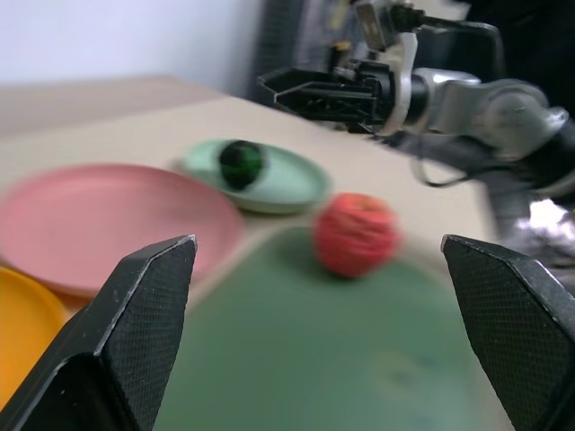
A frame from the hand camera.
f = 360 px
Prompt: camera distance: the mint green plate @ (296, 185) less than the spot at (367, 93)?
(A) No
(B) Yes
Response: (A)

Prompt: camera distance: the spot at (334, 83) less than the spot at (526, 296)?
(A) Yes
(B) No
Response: (B)

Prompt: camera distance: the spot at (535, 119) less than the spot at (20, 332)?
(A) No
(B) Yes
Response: (A)

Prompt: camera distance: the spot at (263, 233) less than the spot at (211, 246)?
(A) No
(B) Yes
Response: (A)

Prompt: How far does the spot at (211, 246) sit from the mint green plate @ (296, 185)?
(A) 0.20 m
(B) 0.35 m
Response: (A)

